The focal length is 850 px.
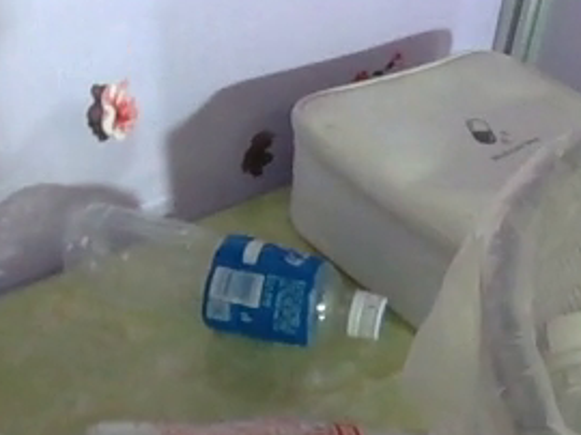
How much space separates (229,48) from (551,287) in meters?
0.428

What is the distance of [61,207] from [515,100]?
1.192 ft

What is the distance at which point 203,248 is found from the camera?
0.569 meters

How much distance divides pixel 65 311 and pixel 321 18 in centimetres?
30.4

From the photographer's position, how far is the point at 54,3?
0.562 m

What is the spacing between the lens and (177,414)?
526mm

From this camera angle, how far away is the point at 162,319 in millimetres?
593

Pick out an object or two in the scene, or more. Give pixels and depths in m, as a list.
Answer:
- white lidded box (437, 158): 0.616 m
- blue-label bottle (265, 291): 0.545 m

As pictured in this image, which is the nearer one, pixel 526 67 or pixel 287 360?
pixel 287 360

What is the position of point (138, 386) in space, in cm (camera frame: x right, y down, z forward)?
(-9.4, 10.7, 54.3)

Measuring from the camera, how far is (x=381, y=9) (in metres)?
0.747

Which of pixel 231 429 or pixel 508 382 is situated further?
pixel 231 429

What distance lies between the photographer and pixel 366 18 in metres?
0.739

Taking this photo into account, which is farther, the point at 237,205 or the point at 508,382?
the point at 237,205

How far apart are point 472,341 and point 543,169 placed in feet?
0.235

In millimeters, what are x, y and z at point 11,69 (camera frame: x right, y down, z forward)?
(-166, -87, 565)

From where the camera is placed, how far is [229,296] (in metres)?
0.549

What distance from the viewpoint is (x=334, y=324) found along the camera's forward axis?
21.84 inches
